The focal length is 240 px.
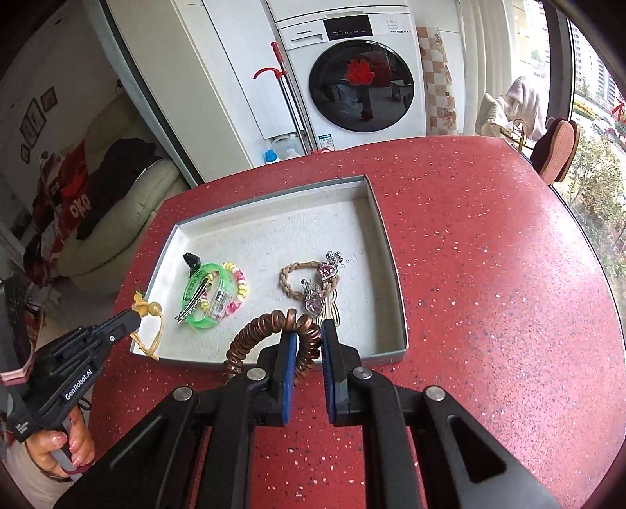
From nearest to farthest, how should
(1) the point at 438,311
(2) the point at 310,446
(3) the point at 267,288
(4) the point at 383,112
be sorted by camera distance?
(2) the point at 310,446
(1) the point at 438,311
(3) the point at 267,288
(4) the point at 383,112

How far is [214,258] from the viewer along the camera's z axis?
30.9 centimetres

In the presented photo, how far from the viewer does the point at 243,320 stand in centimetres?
24.0

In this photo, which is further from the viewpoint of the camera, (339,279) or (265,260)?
(265,260)

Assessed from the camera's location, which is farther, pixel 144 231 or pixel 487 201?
pixel 144 231

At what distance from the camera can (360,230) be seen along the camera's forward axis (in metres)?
0.265

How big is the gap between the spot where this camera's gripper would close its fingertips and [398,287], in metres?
0.091

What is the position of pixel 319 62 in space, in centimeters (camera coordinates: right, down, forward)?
(5.9, -90.4, 77.5)

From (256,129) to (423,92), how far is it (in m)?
0.888

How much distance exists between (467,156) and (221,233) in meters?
0.413

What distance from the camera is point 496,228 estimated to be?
0.217m

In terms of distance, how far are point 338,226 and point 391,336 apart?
0.145 meters

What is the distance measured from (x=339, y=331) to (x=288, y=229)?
0.149m

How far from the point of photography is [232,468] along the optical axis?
0.124 ft

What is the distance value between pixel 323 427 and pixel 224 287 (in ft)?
0.542

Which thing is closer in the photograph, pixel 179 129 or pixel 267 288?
pixel 267 288

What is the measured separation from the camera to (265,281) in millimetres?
262

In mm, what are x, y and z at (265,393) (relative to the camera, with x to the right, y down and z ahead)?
(-14, 42, 72)

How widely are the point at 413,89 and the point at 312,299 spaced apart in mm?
1183

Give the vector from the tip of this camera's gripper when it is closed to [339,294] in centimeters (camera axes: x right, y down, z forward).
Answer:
(3.0, -1.1, 9.8)

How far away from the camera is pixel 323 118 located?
101.7 centimetres

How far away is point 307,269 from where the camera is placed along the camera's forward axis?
0.254 metres

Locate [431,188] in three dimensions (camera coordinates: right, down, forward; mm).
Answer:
(168, -107, 280)

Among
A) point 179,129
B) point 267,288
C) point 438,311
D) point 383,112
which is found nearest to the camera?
point 438,311

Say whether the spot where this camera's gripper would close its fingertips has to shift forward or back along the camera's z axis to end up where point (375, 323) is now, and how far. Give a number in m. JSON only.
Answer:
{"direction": "forward", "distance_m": 0.072}

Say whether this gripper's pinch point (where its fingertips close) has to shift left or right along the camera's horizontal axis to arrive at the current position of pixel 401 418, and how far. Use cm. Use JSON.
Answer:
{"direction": "right", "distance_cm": 2.4}

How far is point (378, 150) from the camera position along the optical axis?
1.188 feet
